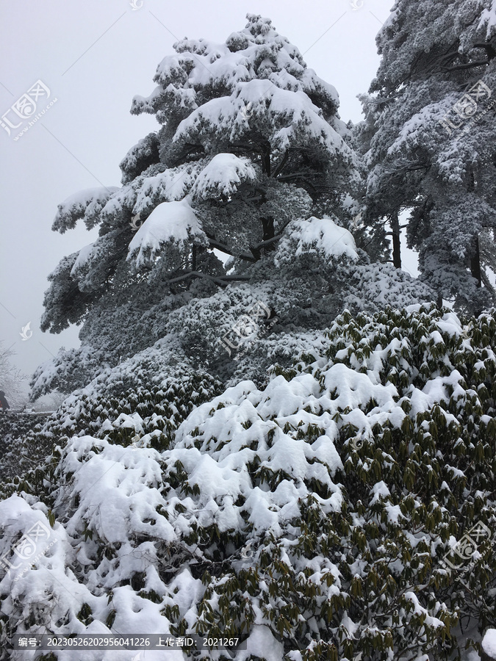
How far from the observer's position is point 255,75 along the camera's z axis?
10695 mm

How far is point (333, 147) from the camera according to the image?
399 inches

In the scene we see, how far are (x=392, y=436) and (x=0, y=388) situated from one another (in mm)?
38987

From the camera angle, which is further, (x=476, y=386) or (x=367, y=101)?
(x=367, y=101)

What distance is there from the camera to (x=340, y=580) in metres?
3.24

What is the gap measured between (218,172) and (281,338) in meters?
3.28

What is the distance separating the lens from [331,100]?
11617 millimetres

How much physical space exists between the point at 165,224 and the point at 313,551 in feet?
22.6

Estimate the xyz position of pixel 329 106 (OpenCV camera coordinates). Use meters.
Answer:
(2.06, -5.66, 11.93)

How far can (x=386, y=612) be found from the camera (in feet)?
10.4

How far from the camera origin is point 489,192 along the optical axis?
11.6 metres

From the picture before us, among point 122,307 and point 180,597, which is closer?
point 180,597

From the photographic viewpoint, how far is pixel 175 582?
3207 millimetres

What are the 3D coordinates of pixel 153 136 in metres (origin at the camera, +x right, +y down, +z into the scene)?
(-2.55, -5.23, 12.74)

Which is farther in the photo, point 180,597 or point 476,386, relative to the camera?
point 476,386

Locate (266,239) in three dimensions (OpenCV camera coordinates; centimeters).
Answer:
(47, -233, 1205)

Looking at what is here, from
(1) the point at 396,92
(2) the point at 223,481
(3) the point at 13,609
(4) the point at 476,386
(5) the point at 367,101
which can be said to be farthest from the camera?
(5) the point at 367,101

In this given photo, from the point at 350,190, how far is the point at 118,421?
909cm

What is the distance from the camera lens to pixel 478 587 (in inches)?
135

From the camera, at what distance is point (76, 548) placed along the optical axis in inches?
135

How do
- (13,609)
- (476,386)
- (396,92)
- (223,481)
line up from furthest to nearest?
(396,92)
(476,386)
(223,481)
(13,609)

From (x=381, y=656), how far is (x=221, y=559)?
1.23m

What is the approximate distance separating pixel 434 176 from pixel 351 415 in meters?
9.77
